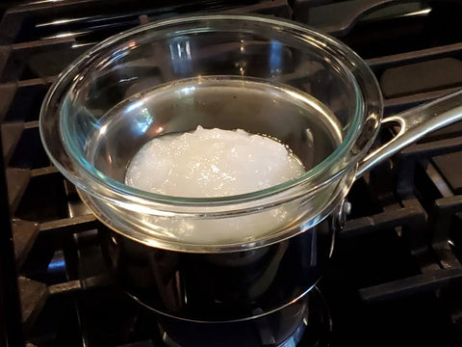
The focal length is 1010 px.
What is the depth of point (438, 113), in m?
0.659
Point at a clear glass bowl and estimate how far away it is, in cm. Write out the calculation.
Pixel: (214, 96)
Opposite edges: (40, 134), (381, 114)
Span in pixels = √((381 − 40)² + (134 − 114)²) = 342 px
Actual span ≈ 24.2 cm
Depth = focal length × actual span / span in pixels = 1010 × 24.2 / 342 = 71.5 cm
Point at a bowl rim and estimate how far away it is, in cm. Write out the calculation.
Pixel: (224, 202)
Opposite edges: (45, 145), (380, 119)
Span in pixels = √((380 − 45)² + (145 − 119)²) = 336 px
Actual span ≈ 20.3 cm
Depth = focal length × actual span / span in pixels = 1010 × 20.3 / 336 = 61.0 cm
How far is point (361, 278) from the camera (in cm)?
73.0
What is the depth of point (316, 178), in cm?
60.3
